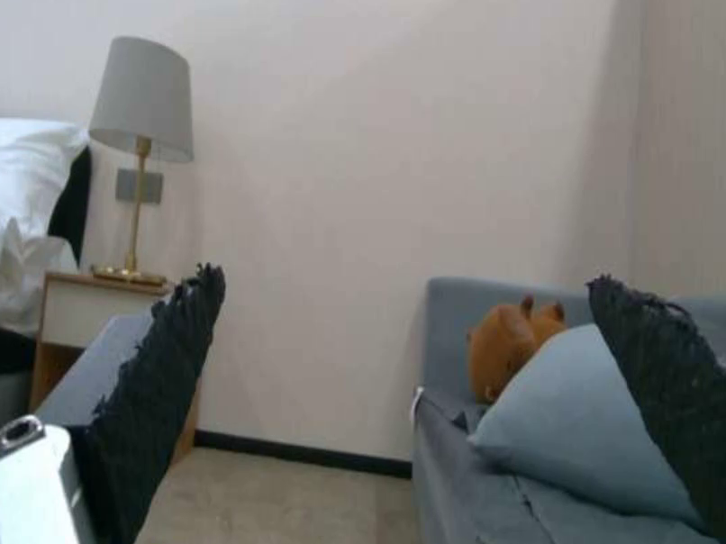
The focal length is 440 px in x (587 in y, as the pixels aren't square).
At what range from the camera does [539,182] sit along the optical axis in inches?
66.84

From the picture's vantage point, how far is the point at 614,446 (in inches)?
22.26

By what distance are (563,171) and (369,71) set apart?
811 mm

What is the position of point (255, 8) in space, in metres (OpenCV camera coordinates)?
(-0.428, -0.784, 1.755)

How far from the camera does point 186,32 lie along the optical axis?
5.767 feet

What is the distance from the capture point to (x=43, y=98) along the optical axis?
1.761m

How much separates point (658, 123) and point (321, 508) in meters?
1.538

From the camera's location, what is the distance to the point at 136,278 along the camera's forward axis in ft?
4.657

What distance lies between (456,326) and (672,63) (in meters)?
1.016

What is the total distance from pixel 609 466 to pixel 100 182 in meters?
1.838

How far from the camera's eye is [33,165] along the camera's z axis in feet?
4.952

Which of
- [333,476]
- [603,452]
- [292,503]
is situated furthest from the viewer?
[333,476]

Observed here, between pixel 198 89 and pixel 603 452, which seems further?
pixel 198 89

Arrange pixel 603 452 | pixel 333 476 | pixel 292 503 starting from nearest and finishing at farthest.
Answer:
pixel 603 452, pixel 292 503, pixel 333 476

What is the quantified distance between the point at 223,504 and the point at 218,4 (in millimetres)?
1408

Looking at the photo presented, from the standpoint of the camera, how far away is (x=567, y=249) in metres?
1.680

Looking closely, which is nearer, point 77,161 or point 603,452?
point 603,452

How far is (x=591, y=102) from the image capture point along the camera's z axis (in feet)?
5.610

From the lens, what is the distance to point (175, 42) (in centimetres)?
175.8

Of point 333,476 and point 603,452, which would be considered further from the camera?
point 333,476

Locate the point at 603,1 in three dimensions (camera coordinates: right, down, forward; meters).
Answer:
(0.954, -0.805, 1.733)

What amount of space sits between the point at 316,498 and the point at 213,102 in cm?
119.4

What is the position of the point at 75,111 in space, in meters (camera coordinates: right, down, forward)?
(-1.147, -0.480, 1.758)
